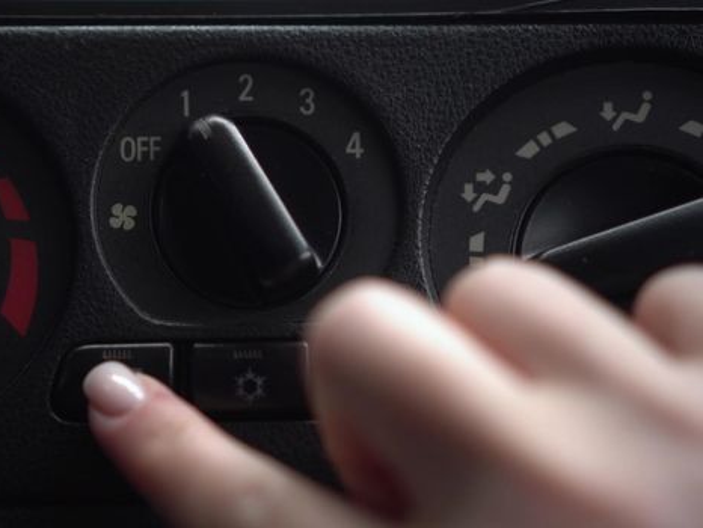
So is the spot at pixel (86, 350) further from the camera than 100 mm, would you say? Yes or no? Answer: Yes.
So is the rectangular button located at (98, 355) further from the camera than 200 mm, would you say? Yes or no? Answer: Yes.
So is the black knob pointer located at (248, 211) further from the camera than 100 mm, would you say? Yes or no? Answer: Yes.
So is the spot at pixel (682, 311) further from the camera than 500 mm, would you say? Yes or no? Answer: No.
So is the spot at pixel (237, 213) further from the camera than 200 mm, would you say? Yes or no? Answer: Yes.
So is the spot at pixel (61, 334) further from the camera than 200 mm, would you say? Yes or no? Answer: Yes.
